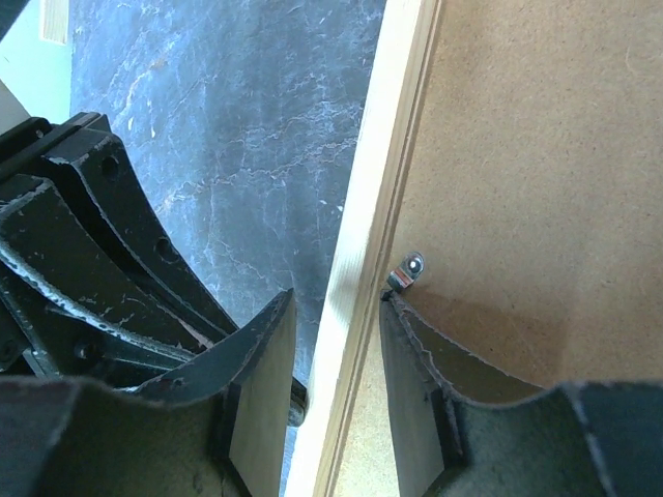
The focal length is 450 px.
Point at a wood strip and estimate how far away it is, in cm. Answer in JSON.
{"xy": [404, 64], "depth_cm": 13.7}
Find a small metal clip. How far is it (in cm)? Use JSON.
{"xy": [404, 274], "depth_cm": 14.8}
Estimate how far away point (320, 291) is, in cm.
19.5
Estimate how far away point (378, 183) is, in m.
0.146
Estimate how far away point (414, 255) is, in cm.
14.5
